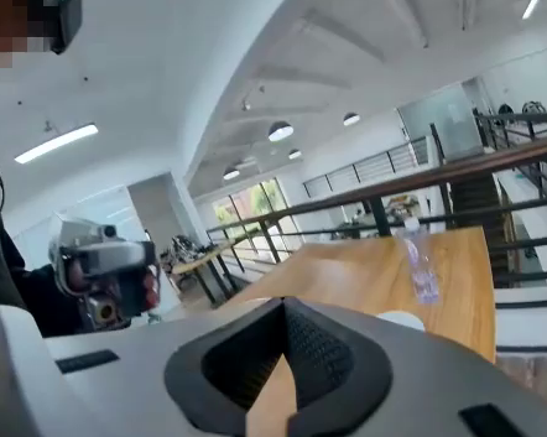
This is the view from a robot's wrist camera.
1. Which sits in front relative to the camera, the tabletop at [373, 268] or the bottle at [420, 263]?
The bottle
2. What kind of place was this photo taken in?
A bright, white indoor space with an upper level and high ceiling.
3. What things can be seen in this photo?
Wooden tables, a clear bottle, railings, stairs, ceiling lights, windows, a handheld device and part of a person.
4. Now determine: point [373, 116] or point [281, 384], which is farther from the camera?
Point [373, 116]
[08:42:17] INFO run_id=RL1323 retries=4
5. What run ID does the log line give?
RL1323
6. Looking at this photo, what's the depth of point [261, 103]?
Approx. 4.10 m
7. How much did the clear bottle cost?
Can't tell from the photo.
